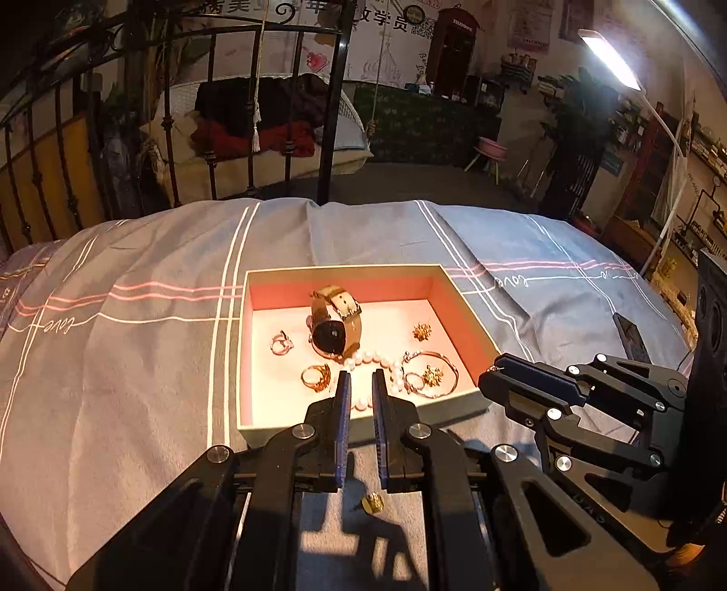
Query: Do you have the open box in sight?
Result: yes
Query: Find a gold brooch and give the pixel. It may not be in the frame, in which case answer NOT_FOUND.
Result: (423, 331)
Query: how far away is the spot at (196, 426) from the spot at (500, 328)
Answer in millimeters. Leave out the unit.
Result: 312
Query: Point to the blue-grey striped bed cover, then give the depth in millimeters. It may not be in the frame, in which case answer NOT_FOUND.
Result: (136, 364), 183 mm
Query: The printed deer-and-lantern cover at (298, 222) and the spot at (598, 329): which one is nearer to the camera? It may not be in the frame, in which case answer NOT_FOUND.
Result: NOT_FOUND
